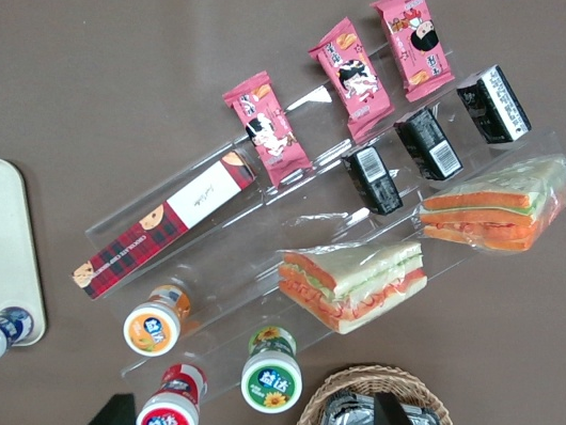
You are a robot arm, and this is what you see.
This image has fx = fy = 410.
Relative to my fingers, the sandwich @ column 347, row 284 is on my right.
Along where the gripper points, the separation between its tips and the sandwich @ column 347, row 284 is 173mm.
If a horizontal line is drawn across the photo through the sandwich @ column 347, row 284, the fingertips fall below it.
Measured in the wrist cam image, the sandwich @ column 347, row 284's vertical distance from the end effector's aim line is 8mm up.
